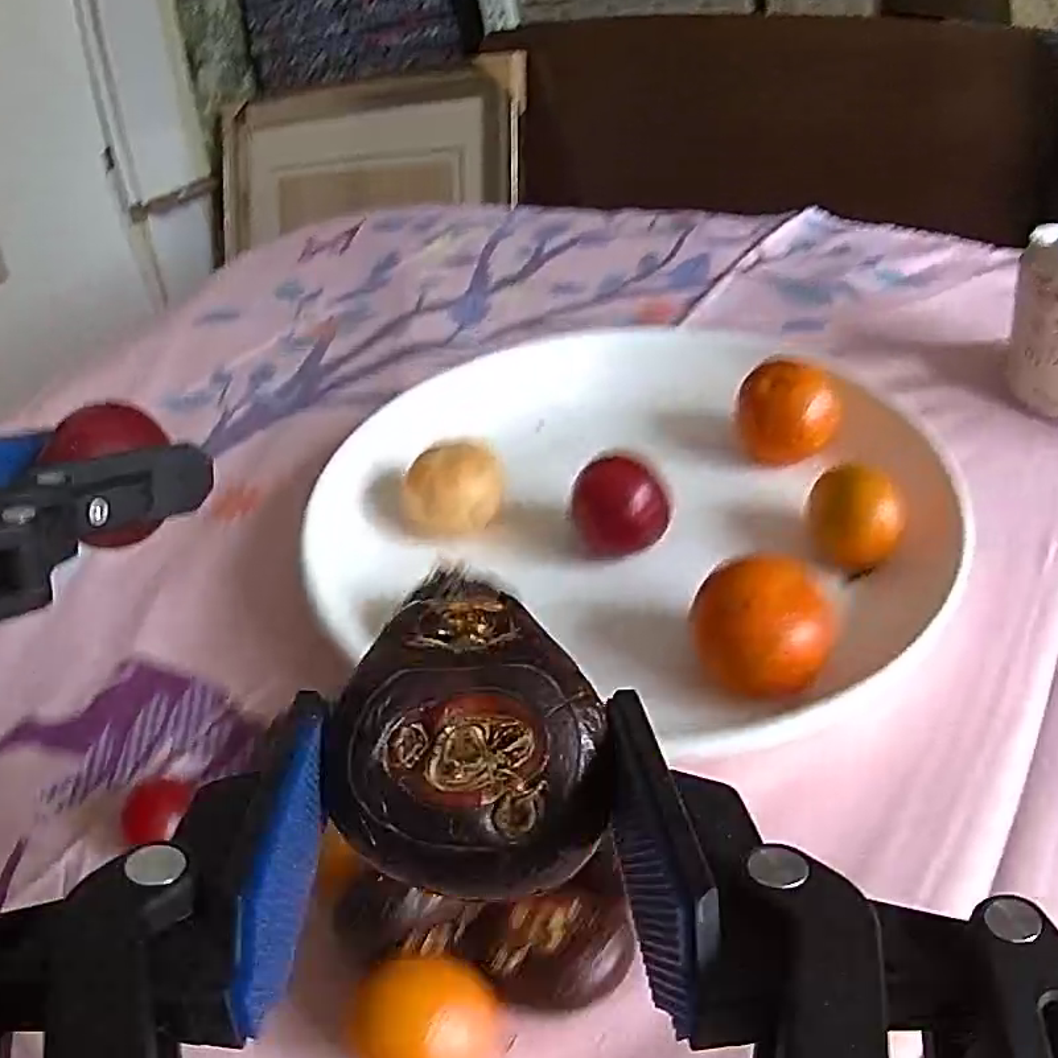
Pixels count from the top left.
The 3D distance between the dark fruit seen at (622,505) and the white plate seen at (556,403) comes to 12cm.
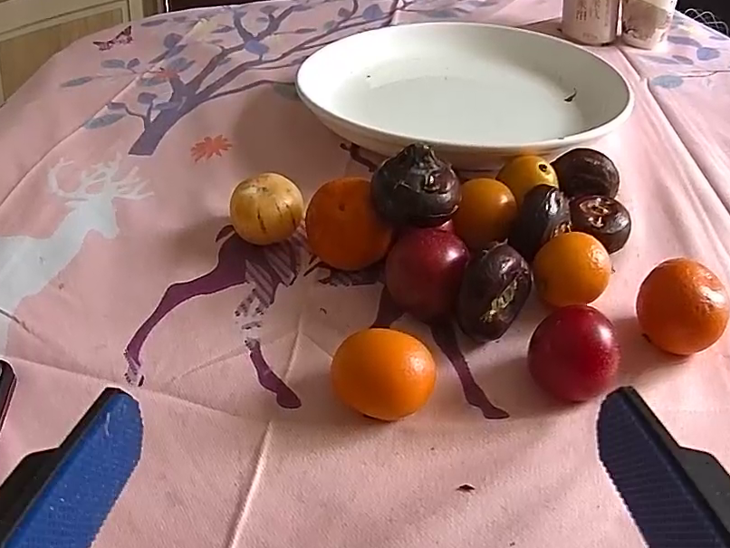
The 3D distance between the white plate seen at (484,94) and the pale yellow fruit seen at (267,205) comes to 23cm.
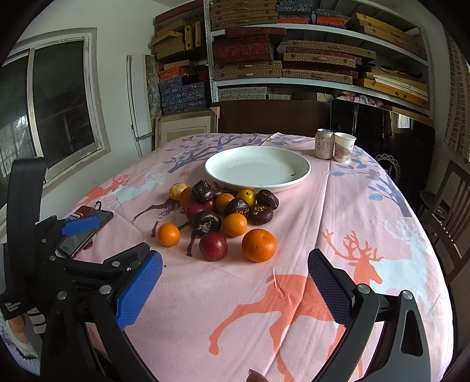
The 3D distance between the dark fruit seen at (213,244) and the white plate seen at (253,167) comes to 29cm.
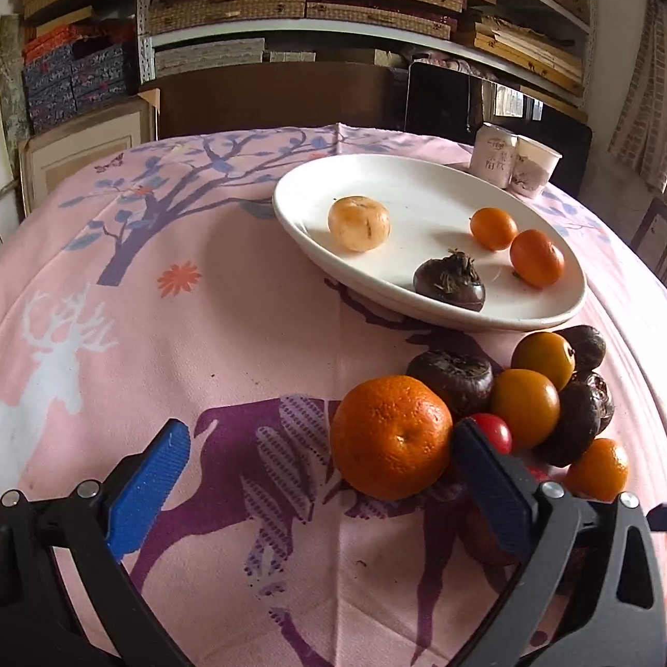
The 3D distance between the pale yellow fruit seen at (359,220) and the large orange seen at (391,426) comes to 13cm.
